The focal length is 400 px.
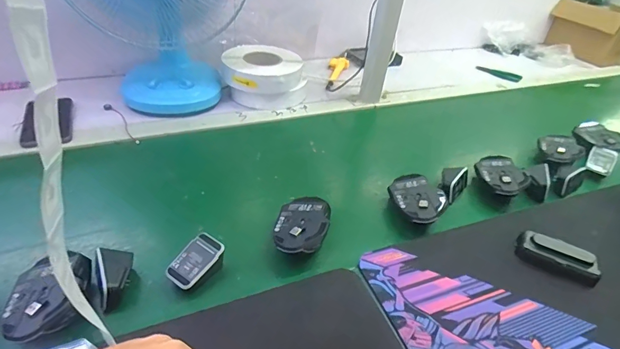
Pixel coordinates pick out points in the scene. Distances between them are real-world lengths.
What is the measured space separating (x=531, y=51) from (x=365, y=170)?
0.739m

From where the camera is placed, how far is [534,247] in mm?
568

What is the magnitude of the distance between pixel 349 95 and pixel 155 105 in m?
0.422

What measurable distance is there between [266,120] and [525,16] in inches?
40.00

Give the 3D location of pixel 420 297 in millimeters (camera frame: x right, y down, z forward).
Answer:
(140, 156, 503)

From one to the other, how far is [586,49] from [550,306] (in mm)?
1135

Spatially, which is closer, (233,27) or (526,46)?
(233,27)

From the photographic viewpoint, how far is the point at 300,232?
527 mm

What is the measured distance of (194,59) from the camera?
898mm

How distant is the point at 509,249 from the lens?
0.580 m

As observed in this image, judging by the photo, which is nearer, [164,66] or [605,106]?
[164,66]

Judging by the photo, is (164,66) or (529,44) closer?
(164,66)

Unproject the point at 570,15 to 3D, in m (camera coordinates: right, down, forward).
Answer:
(0.861, -0.526, 1.312)

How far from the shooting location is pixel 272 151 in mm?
917

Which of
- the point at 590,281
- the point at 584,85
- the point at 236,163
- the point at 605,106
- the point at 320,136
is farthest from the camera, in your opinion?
the point at 605,106

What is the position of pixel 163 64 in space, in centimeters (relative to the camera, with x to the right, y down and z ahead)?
(-29.6, -22.3, 80.4)

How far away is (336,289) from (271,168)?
0.489 meters

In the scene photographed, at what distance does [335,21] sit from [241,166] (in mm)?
493

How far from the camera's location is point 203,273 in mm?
484

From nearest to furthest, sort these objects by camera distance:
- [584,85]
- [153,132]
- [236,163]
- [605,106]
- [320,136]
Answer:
[153,132]
[236,163]
[320,136]
[584,85]
[605,106]

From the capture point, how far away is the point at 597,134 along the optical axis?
83.2 centimetres

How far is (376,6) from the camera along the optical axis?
2.677 ft

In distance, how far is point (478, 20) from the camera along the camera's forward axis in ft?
4.122
